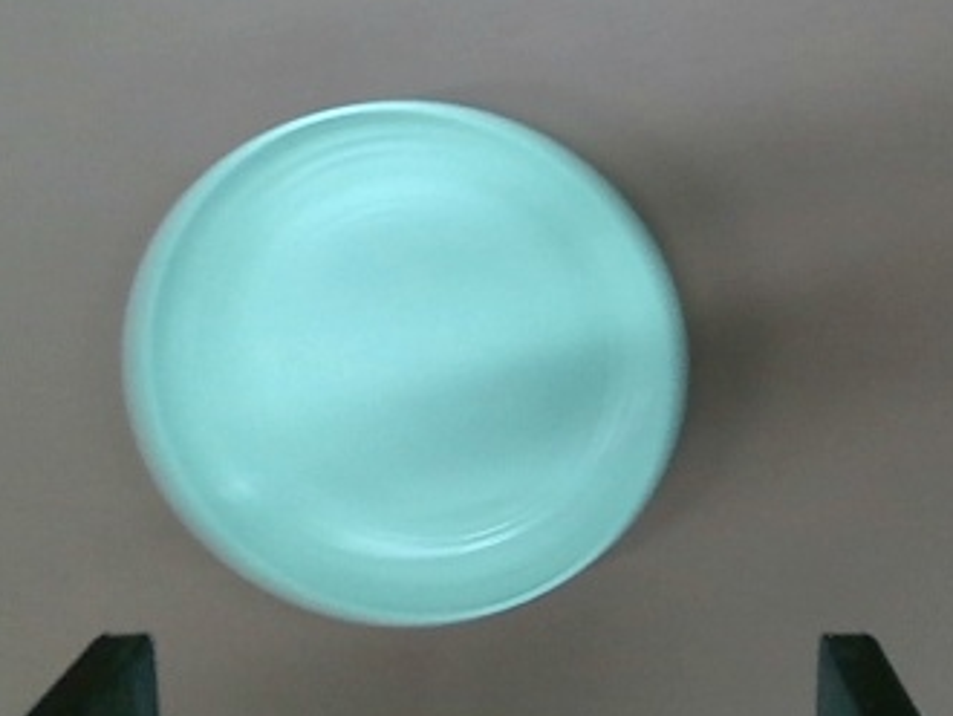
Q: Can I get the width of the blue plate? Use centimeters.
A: Roughly 20.0 centimetres.
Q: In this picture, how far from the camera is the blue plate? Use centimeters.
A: Roughly 42.1 centimetres.
